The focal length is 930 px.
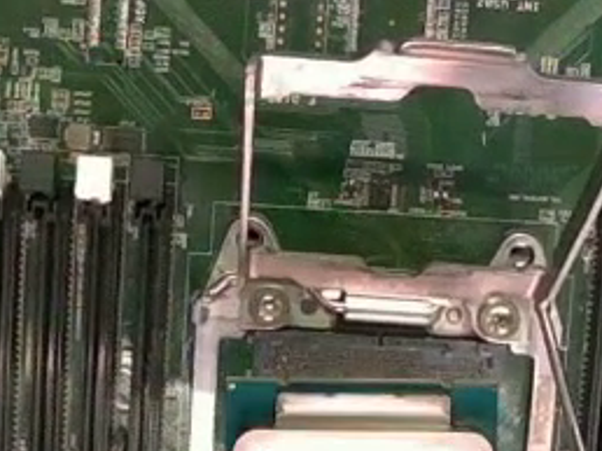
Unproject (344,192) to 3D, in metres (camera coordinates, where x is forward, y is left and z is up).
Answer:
(0.192, -0.009, 0.007)

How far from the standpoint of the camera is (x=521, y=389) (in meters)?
0.20

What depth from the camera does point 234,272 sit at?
0.628 feet

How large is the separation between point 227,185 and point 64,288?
39 mm

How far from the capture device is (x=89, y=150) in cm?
18.9

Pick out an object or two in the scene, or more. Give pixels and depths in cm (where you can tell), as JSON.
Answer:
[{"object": "open socket", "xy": [374, 307], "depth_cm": 18.7}, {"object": "lever", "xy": [561, 391], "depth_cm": 19.7}, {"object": "raised load plate", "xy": [437, 85]}]

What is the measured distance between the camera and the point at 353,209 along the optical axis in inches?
7.59

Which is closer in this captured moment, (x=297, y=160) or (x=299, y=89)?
(x=299, y=89)

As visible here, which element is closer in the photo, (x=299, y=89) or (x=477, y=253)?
(x=299, y=89)

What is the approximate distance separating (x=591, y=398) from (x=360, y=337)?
0.05 m

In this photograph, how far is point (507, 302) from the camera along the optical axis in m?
0.19

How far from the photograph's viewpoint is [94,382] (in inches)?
7.63

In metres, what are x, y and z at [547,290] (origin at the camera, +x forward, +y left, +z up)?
(0.193, -0.051, -0.013)

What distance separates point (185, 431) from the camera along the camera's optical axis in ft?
0.65

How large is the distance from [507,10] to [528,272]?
0.176 feet

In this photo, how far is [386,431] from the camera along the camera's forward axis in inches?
5.86

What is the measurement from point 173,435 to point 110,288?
3.4cm
